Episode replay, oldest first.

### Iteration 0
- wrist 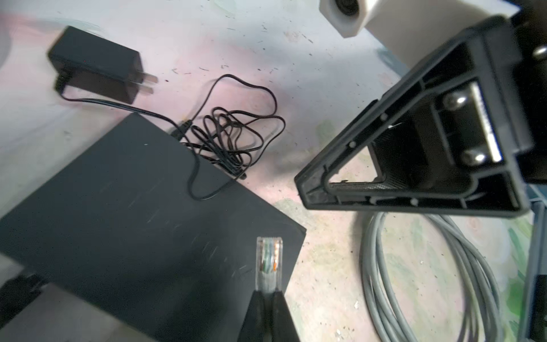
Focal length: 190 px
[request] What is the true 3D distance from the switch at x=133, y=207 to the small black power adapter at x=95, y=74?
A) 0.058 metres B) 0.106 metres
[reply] B
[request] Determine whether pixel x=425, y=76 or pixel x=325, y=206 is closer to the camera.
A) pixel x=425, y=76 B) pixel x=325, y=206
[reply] A
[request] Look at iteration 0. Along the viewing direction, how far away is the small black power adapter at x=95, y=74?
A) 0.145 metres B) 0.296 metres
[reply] A

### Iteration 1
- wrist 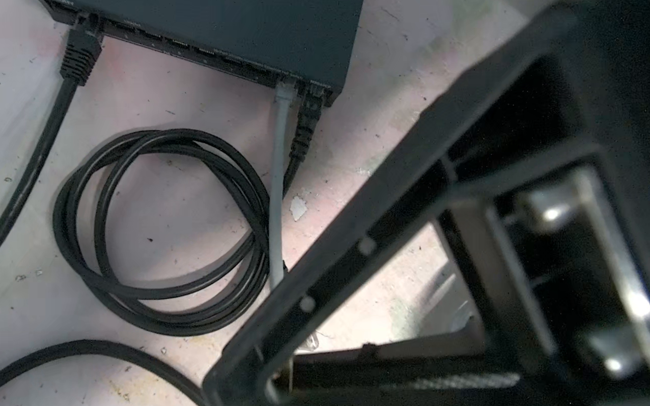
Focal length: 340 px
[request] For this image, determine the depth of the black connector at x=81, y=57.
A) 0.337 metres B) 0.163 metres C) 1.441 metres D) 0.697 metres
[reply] B
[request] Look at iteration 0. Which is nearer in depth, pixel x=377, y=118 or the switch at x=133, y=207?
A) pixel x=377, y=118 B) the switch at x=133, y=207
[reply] A

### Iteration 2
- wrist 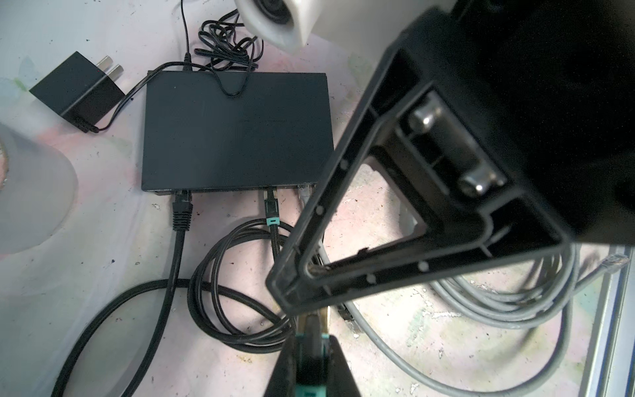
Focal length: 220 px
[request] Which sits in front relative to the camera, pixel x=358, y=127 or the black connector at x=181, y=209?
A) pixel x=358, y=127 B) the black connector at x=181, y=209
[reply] A
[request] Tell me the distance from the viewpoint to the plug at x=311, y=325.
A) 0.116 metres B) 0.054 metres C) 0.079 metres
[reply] C
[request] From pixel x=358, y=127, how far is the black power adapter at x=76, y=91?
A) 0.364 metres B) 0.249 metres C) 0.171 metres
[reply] B
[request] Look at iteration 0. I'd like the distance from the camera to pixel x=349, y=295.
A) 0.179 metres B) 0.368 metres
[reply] A
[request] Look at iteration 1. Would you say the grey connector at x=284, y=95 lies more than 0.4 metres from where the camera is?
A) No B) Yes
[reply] A
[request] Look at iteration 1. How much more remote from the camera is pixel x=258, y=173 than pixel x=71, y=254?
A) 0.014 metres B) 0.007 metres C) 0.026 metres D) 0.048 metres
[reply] D
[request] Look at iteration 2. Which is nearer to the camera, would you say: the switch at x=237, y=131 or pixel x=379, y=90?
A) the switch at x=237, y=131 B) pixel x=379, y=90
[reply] B
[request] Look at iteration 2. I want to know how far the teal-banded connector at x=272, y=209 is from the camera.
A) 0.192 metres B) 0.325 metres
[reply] A
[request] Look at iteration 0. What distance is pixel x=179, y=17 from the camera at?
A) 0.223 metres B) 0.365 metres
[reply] A
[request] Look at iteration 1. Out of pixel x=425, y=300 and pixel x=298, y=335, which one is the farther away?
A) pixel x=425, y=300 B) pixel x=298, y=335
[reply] A
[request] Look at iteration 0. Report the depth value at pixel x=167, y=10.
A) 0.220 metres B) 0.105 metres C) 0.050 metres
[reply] A
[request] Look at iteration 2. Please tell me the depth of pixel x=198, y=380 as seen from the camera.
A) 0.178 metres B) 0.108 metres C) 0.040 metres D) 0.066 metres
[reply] A
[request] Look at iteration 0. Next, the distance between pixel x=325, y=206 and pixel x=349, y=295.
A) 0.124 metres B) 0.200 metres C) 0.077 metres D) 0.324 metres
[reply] A
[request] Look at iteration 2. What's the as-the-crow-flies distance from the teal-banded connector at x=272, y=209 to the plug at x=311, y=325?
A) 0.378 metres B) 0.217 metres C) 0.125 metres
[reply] C
